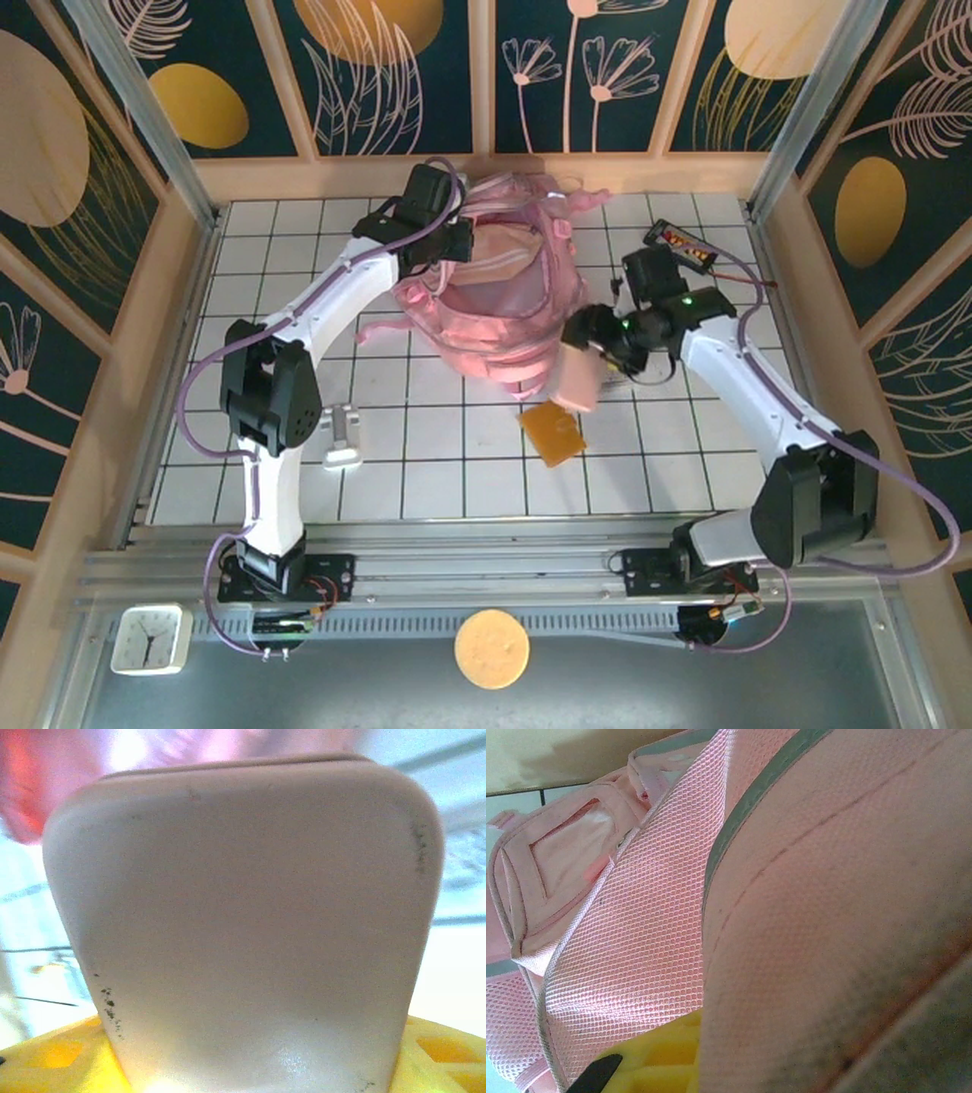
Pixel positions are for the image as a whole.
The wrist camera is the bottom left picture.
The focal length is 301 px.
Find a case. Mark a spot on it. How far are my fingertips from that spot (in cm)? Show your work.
Where the fingertips would meet: pixel (249, 1025), depth ≈ 9.3 cm
Case: pixel (243, 918), depth ≈ 5.3 cm
Ahead = object depth − fingertip depth = 5.3 − 9.3 = -4.0 cm
Right of the fingertips ≈ -0.2 cm
Down from the fingertips ≈ -3.4 cm
Straight-line distance = √(ahead² + right² + down²) = √((-4.0)² + (-0.2)² + (-3.4)²) = 5.3 cm
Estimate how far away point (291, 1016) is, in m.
0.06
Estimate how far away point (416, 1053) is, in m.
0.06
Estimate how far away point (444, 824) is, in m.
0.17
